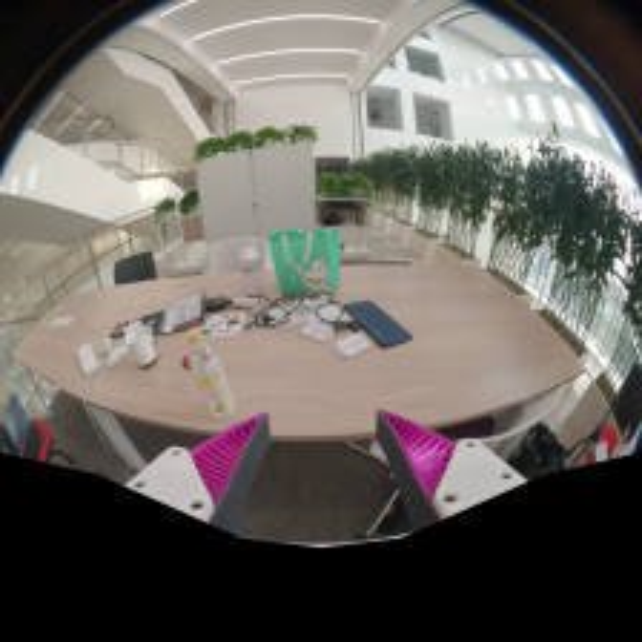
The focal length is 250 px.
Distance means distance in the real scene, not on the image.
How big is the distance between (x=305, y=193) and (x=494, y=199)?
2.342 metres

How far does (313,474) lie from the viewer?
1.012 m

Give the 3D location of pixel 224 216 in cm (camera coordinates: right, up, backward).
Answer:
(-130.5, 140.4, -303.0)

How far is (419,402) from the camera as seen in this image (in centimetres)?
53.4

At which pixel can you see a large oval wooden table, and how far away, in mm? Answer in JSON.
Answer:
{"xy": [431, 368], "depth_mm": 630}

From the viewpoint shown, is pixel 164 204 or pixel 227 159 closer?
pixel 227 159

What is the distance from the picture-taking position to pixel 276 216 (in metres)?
3.099

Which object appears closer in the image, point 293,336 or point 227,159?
point 293,336

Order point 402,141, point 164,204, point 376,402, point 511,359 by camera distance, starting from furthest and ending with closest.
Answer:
point 402,141
point 164,204
point 511,359
point 376,402

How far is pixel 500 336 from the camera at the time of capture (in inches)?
28.43

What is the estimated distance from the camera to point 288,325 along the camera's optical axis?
33.30 inches

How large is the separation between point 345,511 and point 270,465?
427 millimetres

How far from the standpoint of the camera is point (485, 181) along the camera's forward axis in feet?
6.594

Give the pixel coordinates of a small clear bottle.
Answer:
(213, 382)

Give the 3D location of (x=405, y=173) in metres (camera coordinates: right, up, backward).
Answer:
(1.481, 2.564, -3.673)

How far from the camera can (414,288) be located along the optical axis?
3.519 feet

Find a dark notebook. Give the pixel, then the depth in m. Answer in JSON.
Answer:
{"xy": [379, 325], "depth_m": 0.804}

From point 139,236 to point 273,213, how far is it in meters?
3.364

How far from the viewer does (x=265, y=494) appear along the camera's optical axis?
91.6cm

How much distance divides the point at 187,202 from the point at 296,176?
165.6 centimetres
